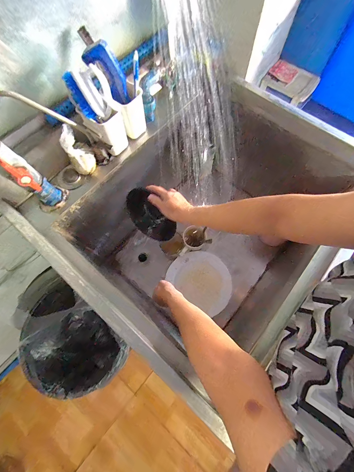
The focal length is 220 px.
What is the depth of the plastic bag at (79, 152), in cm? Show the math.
Edges: (61, 126), (94, 171)
Physical size ≈ 12.7 cm
Apparent size = √((94 − 61)² + (171 − 126)²) = 56 px
Depth = focal length × physical size ÷ apparent size = 220 × 12.7 ÷ 56 = 49.9 cm
